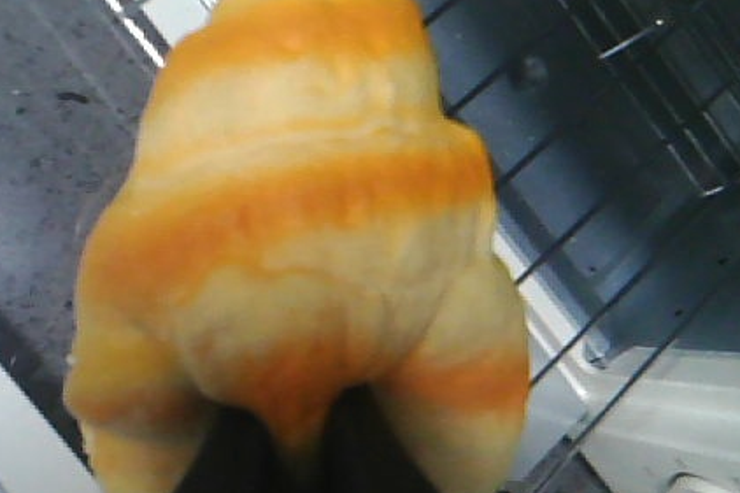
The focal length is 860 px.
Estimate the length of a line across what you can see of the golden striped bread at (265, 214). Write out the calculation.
Real size ≈ 5.6 cm
Opposite edges: (100, 218), (495, 210)
Size in the image = √((495 − 100)² + (218 − 210)²) = 395 px
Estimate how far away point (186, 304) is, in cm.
10.6
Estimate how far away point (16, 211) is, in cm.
25.7
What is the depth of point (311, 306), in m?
0.10
